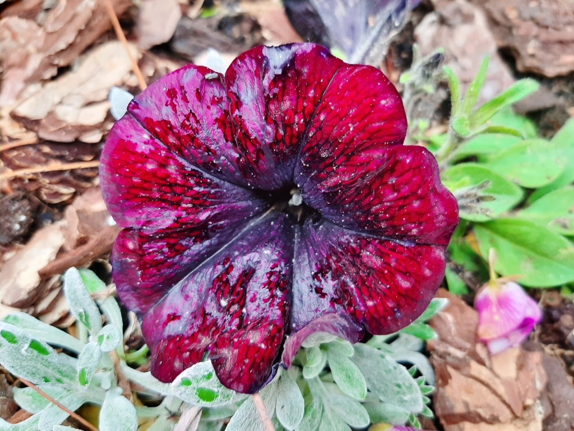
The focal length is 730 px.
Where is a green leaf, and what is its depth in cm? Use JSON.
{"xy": [529, 163], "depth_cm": 20.9}
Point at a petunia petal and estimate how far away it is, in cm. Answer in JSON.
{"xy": [228, 311], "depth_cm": 15.3}
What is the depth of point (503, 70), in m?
0.229
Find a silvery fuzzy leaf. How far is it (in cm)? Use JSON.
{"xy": [203, 387], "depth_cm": 15.2}
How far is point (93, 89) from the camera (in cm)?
20.8
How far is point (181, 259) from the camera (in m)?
0.157
